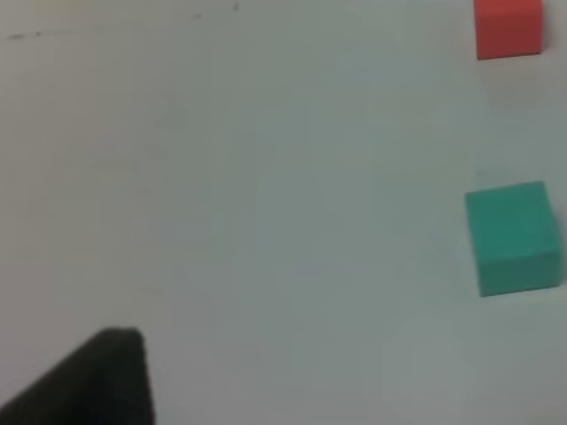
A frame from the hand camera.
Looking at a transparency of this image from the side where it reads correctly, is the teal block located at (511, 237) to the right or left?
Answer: Right.
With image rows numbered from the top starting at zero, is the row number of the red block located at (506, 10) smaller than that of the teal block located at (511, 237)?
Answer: Yes.
